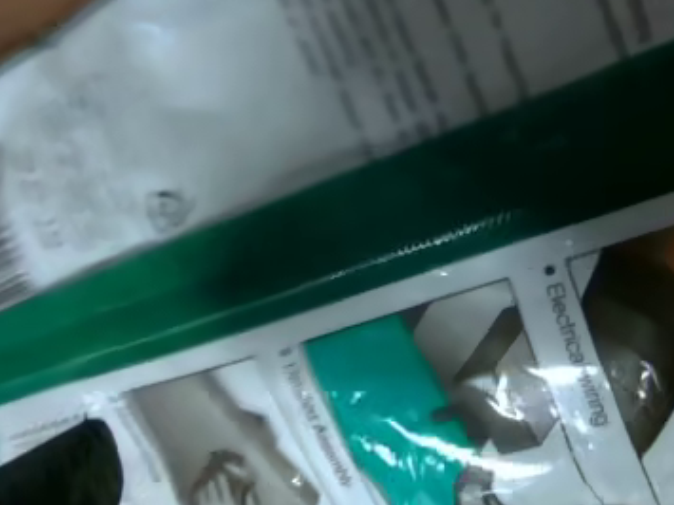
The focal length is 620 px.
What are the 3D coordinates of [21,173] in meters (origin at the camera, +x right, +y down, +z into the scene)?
(-0.066, -0.017, 0.139)

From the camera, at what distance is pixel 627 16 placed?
3.10 inches

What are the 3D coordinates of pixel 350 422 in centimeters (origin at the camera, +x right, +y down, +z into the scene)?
(0.3, 3.1, 11.3)

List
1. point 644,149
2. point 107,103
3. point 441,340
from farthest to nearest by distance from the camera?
point 107,103 → point 441,340 → point 644,149

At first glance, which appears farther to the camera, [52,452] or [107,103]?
[107,103]

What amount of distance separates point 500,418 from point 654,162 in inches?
1.88

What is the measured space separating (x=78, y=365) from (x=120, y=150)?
50 mm

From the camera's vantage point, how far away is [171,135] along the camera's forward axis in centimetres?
11.7

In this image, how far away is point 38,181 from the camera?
0.450 ft

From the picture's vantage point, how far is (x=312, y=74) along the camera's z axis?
0.331ft

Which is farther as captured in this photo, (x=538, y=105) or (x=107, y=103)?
(x=107, y=103)

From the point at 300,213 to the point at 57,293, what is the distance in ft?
0.22

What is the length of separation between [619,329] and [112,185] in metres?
0.10

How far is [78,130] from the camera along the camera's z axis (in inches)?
5.03

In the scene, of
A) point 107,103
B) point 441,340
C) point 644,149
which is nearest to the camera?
point 644,149

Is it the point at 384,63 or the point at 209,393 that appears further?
the point at 209,393

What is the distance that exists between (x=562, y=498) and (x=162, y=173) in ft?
0.30

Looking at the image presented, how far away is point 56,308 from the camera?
14.3 cm

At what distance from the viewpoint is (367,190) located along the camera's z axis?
10.1cm

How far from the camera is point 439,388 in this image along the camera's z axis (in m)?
0.10

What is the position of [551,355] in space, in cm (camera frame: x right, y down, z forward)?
(3.4, 1.6, 9.5)

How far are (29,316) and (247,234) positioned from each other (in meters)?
0.07

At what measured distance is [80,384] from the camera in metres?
0.14
